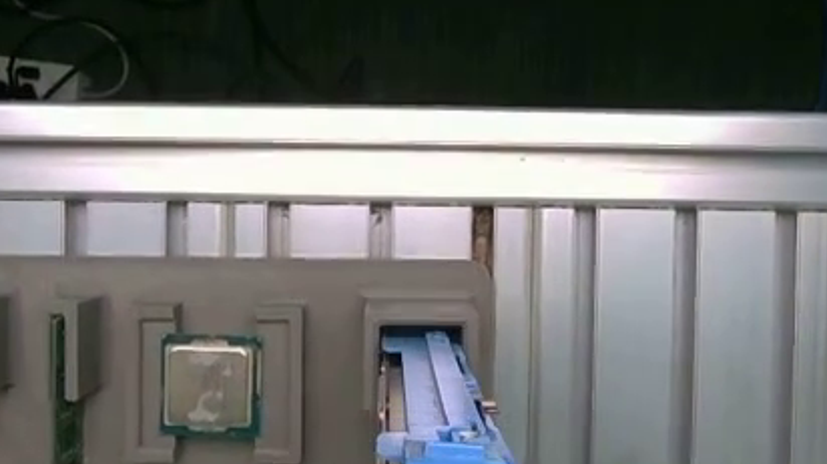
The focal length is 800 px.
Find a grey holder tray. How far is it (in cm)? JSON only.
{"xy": [304, 302], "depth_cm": 30.2}
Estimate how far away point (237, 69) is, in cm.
113.9
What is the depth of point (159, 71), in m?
1.142
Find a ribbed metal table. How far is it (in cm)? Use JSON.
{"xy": [763, 384], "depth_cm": 31.3}
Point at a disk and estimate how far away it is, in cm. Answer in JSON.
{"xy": [432, 392], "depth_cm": 18.3}
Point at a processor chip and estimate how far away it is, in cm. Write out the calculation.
Location: (211, 388)
Endpoints: (211, 336), (211, 434)
Apparent size = 434 - 336 = 98 px
True size ~ 3.6 cm
Distance = focal length * true size / apparent size = 800 * 3.6 / 98 = 29.4 cm
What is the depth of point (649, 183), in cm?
31.1
